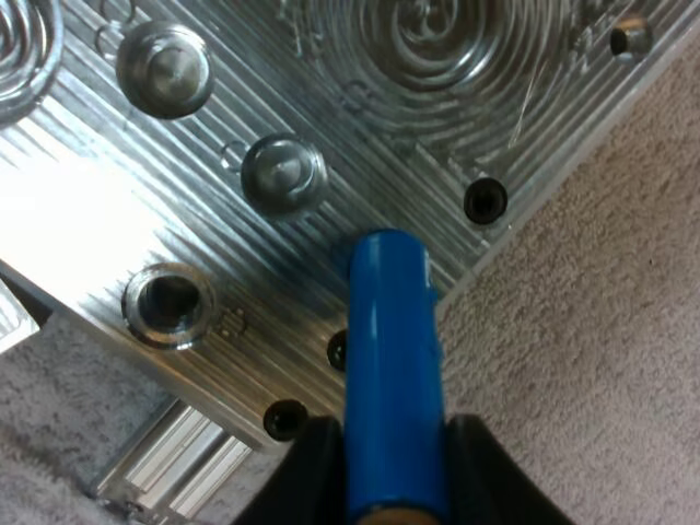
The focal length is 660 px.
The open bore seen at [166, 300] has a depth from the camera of 14.2 cm.
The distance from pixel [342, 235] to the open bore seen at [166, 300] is 4.0 cm.
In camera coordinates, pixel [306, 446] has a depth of 9.3 cm.
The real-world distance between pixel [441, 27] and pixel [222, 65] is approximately 4.6 cm.
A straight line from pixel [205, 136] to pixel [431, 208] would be 5.1 cm long.
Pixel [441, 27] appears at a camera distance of 13.9 cm.
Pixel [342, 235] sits 14.5 cm from the camera.
